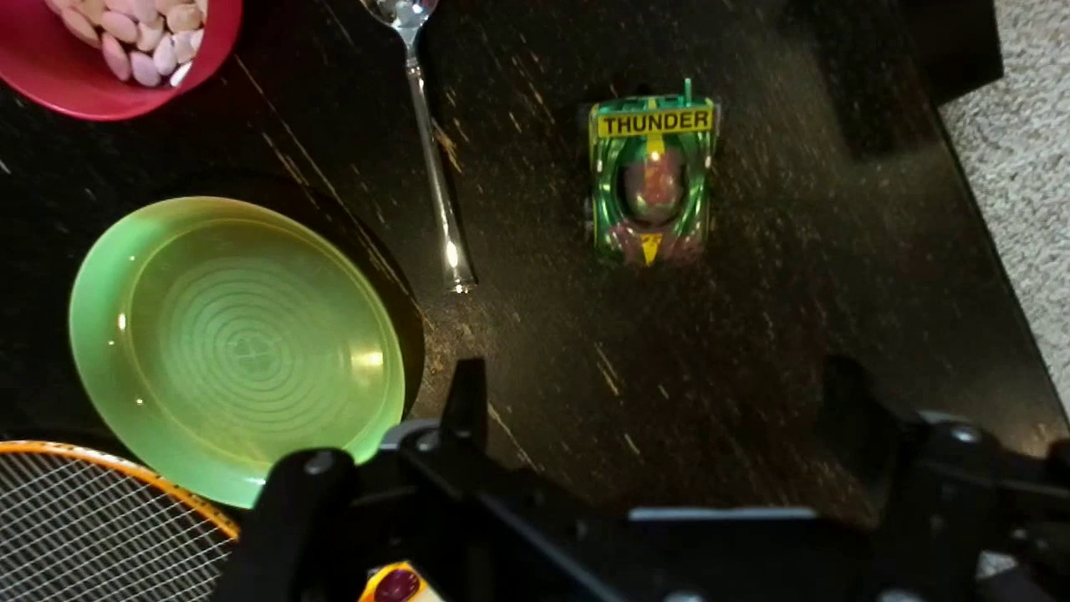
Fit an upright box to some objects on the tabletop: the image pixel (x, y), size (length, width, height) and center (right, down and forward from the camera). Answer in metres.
- green toy car: [650, 157]; [0.074, 0.052, 0.049]; [0.052, -0.054, 0.276] m

